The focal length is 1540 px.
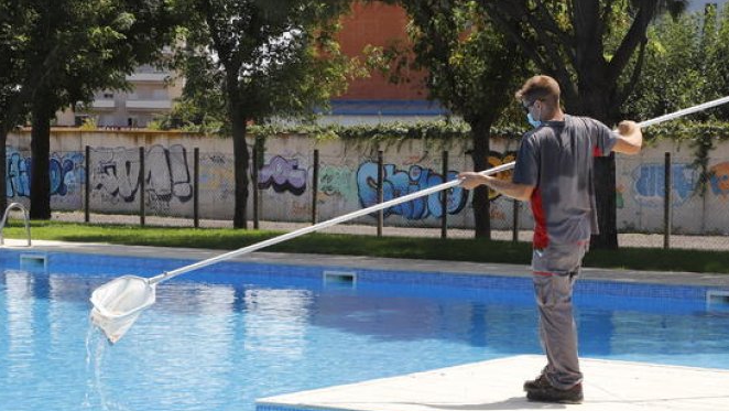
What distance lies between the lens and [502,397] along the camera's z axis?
9.21 metres

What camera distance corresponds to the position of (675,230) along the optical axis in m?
30.8

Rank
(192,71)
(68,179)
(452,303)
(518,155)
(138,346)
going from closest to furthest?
1. (518,155)
2. (138,346)
3. (452,303)
4. (192,71)
5. (68,179)

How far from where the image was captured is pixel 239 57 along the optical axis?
27312 millimetres

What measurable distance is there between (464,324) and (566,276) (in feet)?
22.5

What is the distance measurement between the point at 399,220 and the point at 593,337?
17.9 metres

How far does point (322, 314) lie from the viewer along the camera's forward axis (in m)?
16.2

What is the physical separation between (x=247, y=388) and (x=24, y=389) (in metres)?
1.63

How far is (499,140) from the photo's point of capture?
3210cm

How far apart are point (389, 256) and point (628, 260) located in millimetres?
3359

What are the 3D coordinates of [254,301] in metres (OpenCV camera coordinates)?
(-1.25, 1.09, 17.57)

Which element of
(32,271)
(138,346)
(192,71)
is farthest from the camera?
(192,71)

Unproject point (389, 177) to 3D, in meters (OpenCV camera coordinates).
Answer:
(0.54, -0.60, 33.85)

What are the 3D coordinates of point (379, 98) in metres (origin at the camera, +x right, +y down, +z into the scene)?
(0.54, -3.90, 56.45)

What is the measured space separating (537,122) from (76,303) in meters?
9.16

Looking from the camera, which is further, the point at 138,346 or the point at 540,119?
the point at 138,346

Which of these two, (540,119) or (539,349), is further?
(539,349)

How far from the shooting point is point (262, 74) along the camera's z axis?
1089 inches

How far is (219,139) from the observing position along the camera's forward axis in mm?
35784

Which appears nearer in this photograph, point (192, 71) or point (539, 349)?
point (539, 349)

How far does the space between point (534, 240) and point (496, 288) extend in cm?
939

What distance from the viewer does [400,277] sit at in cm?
1918

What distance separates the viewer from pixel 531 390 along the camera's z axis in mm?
8984
